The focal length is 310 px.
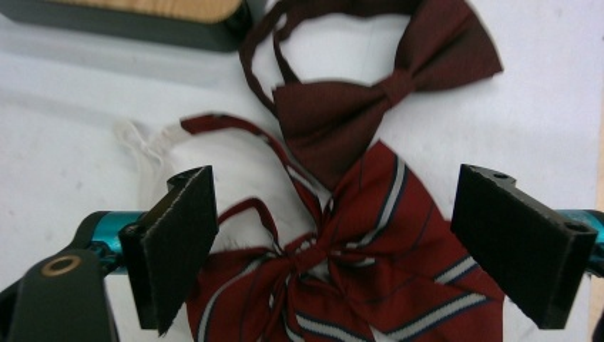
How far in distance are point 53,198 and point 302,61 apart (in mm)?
170

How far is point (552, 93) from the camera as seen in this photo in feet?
0.529

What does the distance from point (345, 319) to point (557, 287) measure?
0.095 meters

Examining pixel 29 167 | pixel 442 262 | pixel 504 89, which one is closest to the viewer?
pixel 442 262

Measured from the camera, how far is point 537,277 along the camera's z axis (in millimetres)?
70

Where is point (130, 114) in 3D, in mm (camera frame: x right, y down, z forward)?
(-107, -35, 192)

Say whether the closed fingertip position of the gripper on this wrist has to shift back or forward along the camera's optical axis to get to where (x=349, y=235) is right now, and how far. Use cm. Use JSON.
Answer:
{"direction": "forward", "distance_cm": 2.9}

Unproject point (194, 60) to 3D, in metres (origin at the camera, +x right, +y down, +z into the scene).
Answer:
(-0.068, -0.069, 0.195)

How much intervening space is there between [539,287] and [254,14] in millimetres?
180

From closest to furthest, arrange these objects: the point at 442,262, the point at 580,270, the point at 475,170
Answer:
1. the point at 580,270
2. the point at 475,170
3. the point at 442,262

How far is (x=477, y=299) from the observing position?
137mm

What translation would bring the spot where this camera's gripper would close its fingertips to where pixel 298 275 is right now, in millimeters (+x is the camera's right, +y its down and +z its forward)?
(-10, 42, 30)

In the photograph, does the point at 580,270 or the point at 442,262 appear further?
the point at 442,262

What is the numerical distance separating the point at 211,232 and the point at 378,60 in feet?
0.448

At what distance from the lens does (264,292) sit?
141 millimetres

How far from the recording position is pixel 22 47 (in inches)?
8.50

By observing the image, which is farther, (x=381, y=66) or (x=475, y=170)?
(x=381, y=66)

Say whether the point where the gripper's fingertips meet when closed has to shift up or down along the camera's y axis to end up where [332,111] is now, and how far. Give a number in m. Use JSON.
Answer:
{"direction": "up", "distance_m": 0.036}

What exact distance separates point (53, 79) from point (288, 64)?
6.41 inches

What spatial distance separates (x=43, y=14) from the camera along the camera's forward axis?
0.200m

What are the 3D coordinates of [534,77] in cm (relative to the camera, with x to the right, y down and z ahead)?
(12.5, -5.0, 16.5)

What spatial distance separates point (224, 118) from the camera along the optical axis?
168mm

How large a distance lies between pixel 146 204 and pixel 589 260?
185 millimetres

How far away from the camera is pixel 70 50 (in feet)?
0.689

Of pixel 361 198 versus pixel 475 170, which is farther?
pixel 361 198

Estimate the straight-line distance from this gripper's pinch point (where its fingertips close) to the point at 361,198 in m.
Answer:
0.042

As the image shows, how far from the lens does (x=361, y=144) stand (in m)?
0.154
